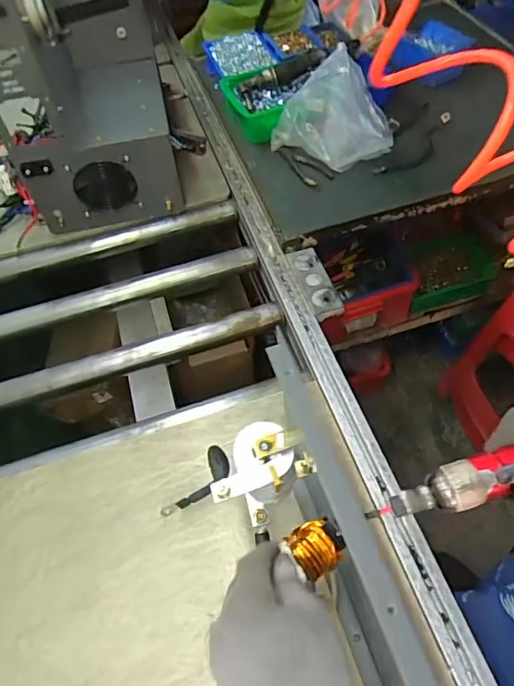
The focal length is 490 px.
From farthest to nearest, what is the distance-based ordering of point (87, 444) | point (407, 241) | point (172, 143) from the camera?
point (407, 241)
point (172, 143)
point (87, 444)

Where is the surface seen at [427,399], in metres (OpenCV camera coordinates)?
(0.501, 0.165, 1.430)

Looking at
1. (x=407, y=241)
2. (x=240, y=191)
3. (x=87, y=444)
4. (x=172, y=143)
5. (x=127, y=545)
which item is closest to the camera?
(x=127, y=545)

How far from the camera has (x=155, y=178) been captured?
91.4 cm

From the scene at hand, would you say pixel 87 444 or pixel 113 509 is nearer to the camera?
pixel 113 509

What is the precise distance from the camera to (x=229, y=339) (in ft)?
2.789

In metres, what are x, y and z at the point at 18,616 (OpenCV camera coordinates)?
(-0.290, 0.332, 0.592)

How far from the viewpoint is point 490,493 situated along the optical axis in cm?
43.4

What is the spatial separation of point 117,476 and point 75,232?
0.520 metres

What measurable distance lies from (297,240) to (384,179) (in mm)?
260

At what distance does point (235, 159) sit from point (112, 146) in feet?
0.972

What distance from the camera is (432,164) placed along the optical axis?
105.8cm

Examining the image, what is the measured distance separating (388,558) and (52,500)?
44.9 centimetres

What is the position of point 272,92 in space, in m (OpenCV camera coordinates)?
(0.036, -0.572, 1.110)

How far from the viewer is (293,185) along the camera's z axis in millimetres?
957

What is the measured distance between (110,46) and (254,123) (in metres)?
0.308

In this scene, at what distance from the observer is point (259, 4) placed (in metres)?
1.469

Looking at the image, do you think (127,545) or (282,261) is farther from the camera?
(282,261)

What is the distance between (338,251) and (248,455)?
84.1 centimetres

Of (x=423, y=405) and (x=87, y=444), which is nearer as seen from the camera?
(x=87, y=444)

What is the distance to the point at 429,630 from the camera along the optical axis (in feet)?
1.793

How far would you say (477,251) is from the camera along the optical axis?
1.358m

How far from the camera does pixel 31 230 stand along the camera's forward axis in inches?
37.51
